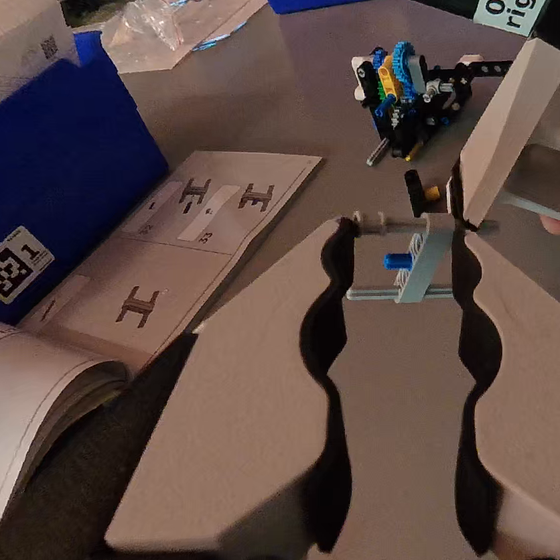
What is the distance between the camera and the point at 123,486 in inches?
3.00

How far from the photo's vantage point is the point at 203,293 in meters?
0.32

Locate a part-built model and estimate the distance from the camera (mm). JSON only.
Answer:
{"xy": [407, 94], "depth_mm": 316}

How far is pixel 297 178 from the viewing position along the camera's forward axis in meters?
0.36

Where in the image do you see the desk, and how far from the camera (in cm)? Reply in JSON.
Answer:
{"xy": [257, 87], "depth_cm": 49.7}

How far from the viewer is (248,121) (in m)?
0.46

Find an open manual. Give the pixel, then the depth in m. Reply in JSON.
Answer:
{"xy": [146, 289], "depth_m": 0.349}

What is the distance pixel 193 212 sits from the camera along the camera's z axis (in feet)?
1.27
